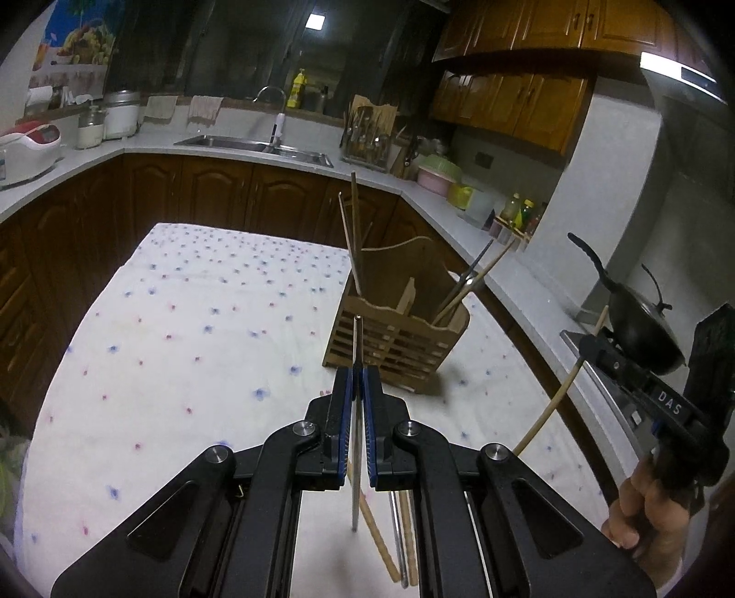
[request] The surface at (453,135) or the surface at (335,178), which one's closer?
[reply] The surface at (335,178).
[request] The surface at (326,308) or the surface at (483,436), which one's closer?
[reply] The surface at (483,436).
[request] The surface at (266,165) or the surface at (405,433), which one's closer?
[reply] The surface at (405,433).
[request] dist the surface at (266,165) to the surface at (453,135)? Use centimeters.
[reply] Approximately 146.9 centimeters.
[request] From this vantage point, how far off is the surface at (244,117)? Use centimeters.
[reply] Approximately 134.3 centimeters.
